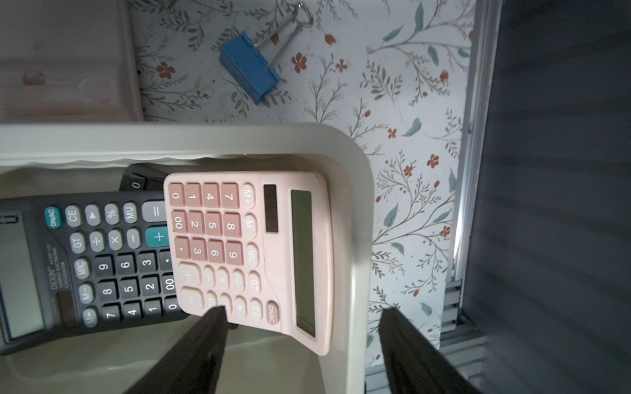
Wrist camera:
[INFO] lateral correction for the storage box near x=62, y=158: left
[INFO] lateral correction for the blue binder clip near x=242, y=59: left
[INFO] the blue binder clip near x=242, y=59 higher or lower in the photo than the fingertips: higher
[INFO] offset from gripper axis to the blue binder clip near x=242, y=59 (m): left 0.061 and up 0.099
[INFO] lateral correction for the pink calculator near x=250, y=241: left
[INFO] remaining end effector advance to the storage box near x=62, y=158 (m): 0.020
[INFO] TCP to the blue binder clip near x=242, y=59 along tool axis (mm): 171
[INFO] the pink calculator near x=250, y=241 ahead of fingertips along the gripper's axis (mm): 74
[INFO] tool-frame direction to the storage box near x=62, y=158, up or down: up
